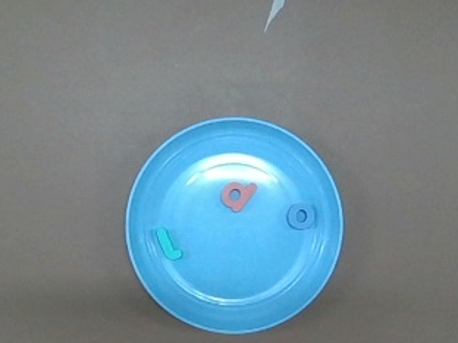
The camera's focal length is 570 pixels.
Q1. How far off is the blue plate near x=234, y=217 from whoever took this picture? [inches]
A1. 21.2 inches

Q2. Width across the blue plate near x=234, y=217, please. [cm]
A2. 19.8 centimeters

